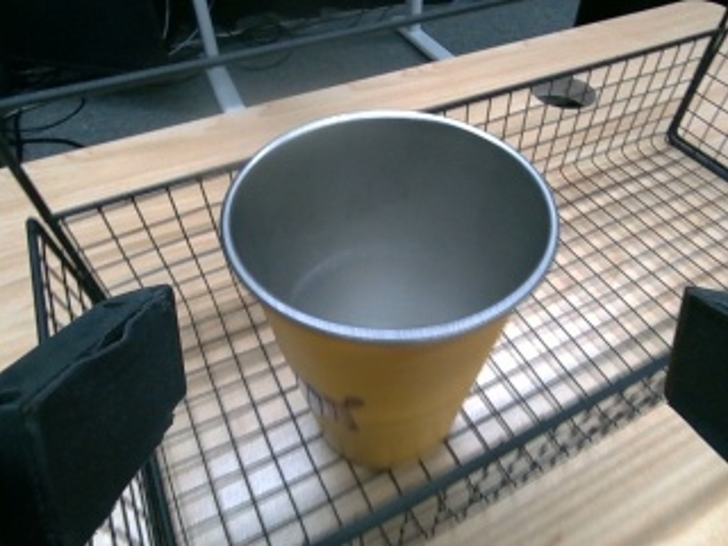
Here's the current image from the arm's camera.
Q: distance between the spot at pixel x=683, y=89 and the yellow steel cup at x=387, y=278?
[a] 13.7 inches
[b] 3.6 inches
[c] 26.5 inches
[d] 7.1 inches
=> [a]
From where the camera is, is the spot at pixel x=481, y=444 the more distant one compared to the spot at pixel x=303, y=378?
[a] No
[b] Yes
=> [b]
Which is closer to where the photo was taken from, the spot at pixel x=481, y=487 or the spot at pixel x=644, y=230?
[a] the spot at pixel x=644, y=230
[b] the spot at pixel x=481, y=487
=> [b]
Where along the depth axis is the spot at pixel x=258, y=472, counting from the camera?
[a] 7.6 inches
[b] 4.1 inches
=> [a]
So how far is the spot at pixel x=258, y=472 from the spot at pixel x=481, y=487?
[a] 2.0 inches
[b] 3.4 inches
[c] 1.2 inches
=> [b]
